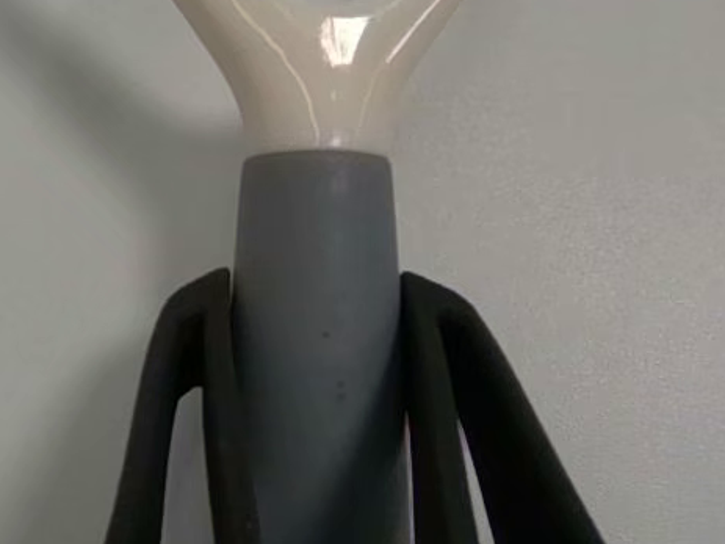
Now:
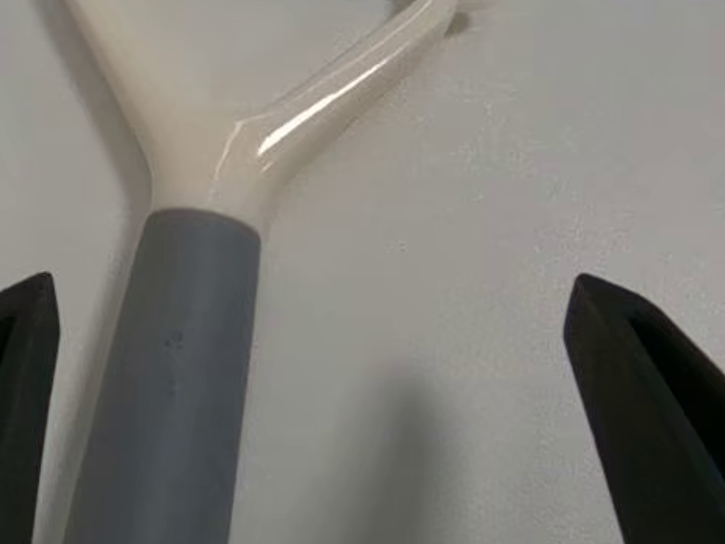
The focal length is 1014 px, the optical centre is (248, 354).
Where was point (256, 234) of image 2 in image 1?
moved
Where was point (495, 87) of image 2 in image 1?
[461, 89]
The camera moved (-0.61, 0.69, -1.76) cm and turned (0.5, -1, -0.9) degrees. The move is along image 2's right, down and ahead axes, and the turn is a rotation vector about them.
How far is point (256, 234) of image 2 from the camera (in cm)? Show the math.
Match in image 1: it moved, so can't triangulate
Estimated depth ≈ 15.3 cm
